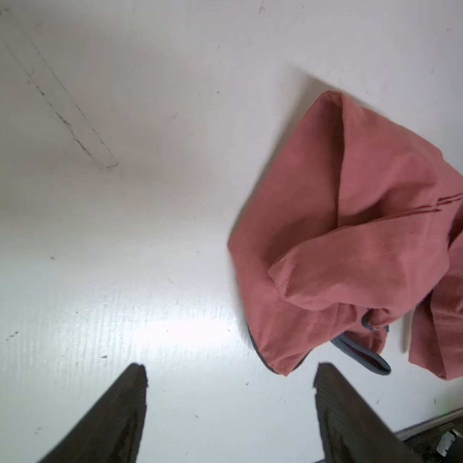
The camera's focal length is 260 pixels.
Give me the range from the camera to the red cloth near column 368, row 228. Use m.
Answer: approximately 0.186 metres
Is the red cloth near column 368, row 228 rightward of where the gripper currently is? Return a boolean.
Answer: true
